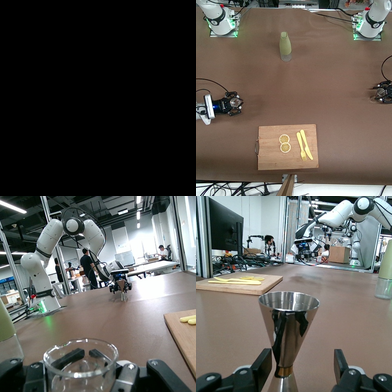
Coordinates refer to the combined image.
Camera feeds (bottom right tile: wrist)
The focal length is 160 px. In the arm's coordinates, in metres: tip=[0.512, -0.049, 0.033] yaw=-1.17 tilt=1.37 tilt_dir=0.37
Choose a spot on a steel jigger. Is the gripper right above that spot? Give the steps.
Steel jigger: at (288, 330)
Where the gripper would land: (300, 391)
Offset right in the image ≈ -0.011 m
Offset up in the image ≈ -0.046 m (measured parallel to the ground, though from here the point appears above the landing spot)
Image right, in the arm's axes = (cos(yaw), sin(yaw)) = (cos(-1.17), sin(-1.17)) = (0.390, -0.921)
Image up, in the arm's axes = (-sin(yaw), cos(yaw)) = (0.921, 0.390)
Move = offset right × image right + offset up × image up = -0.011 × (0.390, -0.921) + (-0.046) × (0.921, 0.390) = (-0.047, -0.008) m
New position = tip + move = (0.512, -0.049) + (-0.047, -0.008) = (0.465, -0.057) m
Length of the move = √((-0.047)² + (-0.008)²) = 0.048 m
Lined up (within 0.02 m)? 0.048 ≥ 0.02, so no
